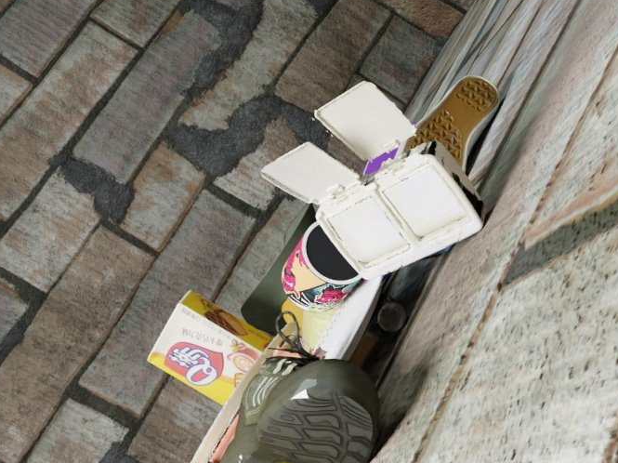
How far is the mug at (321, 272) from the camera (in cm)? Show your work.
Opposite edges: (295, 244), (341, 301)
Actual size ~ 8.6 cm
Apparent size = sqrt((341 - 295)**2 + (301 - 244)**2) = 73 px
Focal length ~ 850 px
Distance = focal length * actual size / apparent size = 850 * 8.6 / 73 = 100.1 cm
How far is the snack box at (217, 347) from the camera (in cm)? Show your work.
Opposite edges: (165, 323), (247, 372)
Actual size ~ 14.0 cm
Apparent size = sqrt((247 - 165)**2 + (372 - 323)**2) = 96 px
Distance = focal length * actual size / apparent size = 850 * 14.0 / 96 = 124.0 cm
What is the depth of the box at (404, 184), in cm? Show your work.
Opposite edges: (264, 179), (470, 180)
Actual size ~ 19.0 cm
Apparent size = sqrt((470 - 264)**2 + (180 - 179)**2) = 206 px
Distance = focal length * actual size / apparent size = 850 * 19.0 / 206 = 78.4 cm
